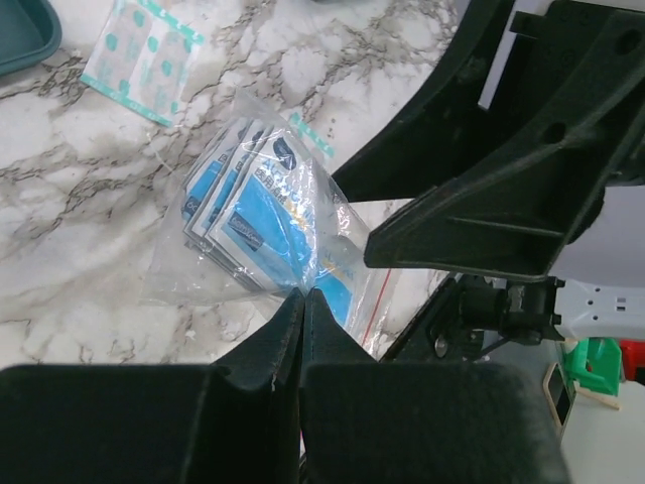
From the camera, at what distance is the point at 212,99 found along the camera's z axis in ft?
1.100

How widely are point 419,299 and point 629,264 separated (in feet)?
1.568

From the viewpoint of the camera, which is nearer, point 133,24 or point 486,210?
point 486,210

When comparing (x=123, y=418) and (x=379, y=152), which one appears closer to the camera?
(x=123, y=418)

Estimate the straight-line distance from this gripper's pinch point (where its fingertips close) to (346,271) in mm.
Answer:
24

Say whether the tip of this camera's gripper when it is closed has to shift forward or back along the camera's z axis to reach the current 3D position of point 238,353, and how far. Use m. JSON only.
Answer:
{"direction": "back", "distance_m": 0.063}

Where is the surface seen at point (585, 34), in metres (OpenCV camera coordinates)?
(0.099, -0.081, 0.149)

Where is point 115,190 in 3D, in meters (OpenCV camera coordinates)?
(-0.151, -0.041, 0.281)

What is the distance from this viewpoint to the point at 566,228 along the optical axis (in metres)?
0.156

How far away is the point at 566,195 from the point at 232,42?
31.1 cm

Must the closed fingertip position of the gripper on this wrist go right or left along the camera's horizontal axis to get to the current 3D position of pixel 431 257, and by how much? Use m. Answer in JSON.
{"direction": "right", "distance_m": 0.051}

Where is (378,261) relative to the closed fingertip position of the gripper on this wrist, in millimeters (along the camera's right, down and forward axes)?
(28, -13, 11)

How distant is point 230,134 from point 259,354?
7.7cm

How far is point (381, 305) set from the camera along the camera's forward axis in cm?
48.3

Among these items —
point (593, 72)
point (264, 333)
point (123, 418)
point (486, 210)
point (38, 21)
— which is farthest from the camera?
point (38, 21)

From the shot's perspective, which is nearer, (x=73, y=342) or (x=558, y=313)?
(x=73, y=342)

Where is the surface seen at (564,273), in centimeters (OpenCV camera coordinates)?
(49.7, 5.6, 81.5)

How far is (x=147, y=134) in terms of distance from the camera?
29.8 cm

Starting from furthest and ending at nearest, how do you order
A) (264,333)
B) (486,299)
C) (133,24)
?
(486,299) → (133,24) → (264,333)

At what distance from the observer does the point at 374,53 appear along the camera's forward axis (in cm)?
49.0

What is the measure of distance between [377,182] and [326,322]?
0.370 ft

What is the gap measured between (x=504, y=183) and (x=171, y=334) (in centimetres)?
26.1

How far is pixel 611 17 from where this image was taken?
12.9cm

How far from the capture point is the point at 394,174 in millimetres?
204

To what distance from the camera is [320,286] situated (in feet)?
0.519

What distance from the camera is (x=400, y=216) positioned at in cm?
15.5

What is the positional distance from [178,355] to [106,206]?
0.410 feet
